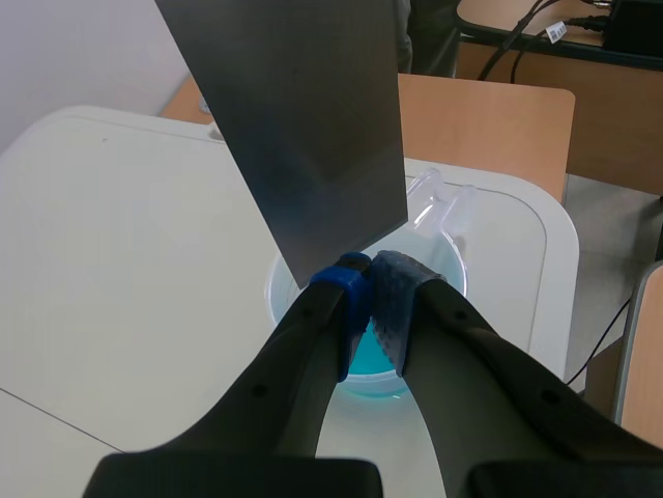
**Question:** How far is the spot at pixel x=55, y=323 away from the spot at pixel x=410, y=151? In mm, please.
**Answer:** Around 512 millimetres, point to point.

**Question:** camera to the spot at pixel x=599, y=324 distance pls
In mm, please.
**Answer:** 1093 millimetres from the camera.

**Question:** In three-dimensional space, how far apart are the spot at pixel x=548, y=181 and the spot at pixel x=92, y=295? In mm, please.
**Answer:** 573 millimetres

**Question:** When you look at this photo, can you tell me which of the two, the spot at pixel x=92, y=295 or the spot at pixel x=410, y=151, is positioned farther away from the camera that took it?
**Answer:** The spot at pixel x=410, y=151 lies farther out.

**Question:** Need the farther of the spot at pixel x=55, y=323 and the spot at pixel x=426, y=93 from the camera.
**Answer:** The spot at pixel x=426, y=93, it's more distant.

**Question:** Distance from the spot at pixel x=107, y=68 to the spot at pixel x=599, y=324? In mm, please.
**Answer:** 1266 millimetres

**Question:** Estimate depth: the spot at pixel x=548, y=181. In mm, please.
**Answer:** Somewhere near 573 millimetres.

